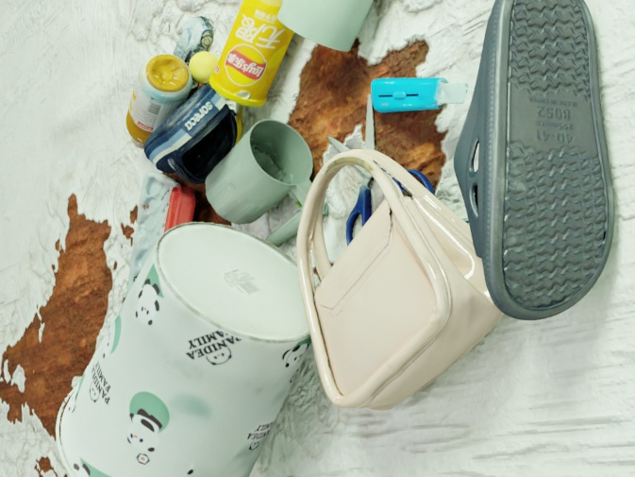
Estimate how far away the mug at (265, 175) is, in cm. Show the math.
Opposite edges: (288, 125), (236, 225)
Physical span across the line of sight ≈ 12.6 cm
Span in pixels = √((288 − 236)² + (225 − 125)²) = 113 px
Focal length ≈ 870 px
Distance = focal length × physical span / span in pixels = 870 × 12.6 / 113 = 97.0 cm
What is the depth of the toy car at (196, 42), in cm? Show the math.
Opposite edges: (189, 17), (188, 62)
Physical span across the line of sight ≈ 5.9 cm
Span in pixels = √((189 − 188)² + (62 − 17)²) = 45 px
Distance = focal length × physical span / span in pixels = 870 × 5.9 / 45 = 114.1 cm
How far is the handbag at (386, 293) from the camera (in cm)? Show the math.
Opposite edges: (375, 150), (375, 407)
Physical span across the line of sight ≈ 23.8 cm
Span in pixels = 407 − 150 = 257 px
Distance = focal length × physical span / span in pixels = 870 × 23.8 / 257 = 80.6 cm
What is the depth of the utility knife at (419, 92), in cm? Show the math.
Opposite edges: (370, 94), (466, 94)
Physical span across the line of sight ≈ 8.6 cm
Span in pixels = 466 − 370 = 96 px
Distance = focal length × physical span / span in pixels = 870 × 8.6 / 96 = 77.9 cm
